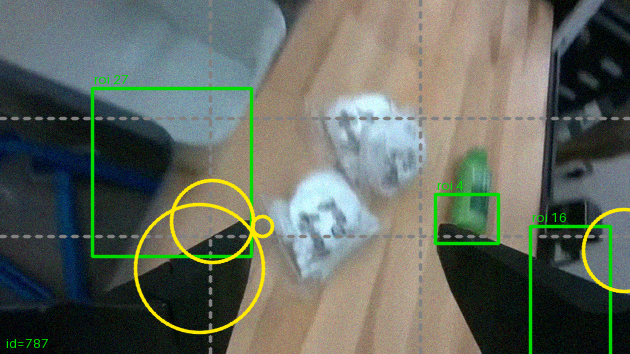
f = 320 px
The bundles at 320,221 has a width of 7.6 cm.
